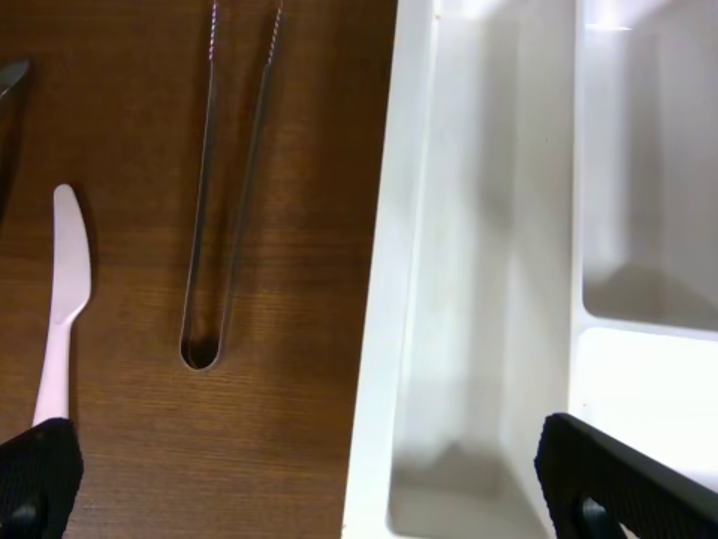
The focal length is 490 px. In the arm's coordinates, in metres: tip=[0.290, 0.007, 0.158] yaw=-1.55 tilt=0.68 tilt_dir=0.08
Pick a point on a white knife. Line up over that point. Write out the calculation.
White knife: pixel (65, 300)
Where the gripper would land: (324, 406)
Gap right in the image ≈ -0.146 m
Gap up in the image ≈ 0.055 m
Image right, in the arm's axes = (cos(yaw), sin(yaw)) = (cos(-1.55), sin(-1.55)) = (0.021, -1.000)
Image up, in the arm's axes = (-sin(yaw), cos(yaw)) = (1.000, 0.021)
Move = gap right · image right + gap up · image up = -0.146 · (0.021, -1.000) + 0.055 · (1.000, 0.021) = (0.052, 0.147) m
Goal = tip + move = (0.290, 0.007) + (0.052, 0.147) = (0.342, 0.154) m
Length of the move = √(0.052² + 0.147²) = 0.156 m
Lined up already (within 0.02 m)? 0.156 ≥ 0.02, so no
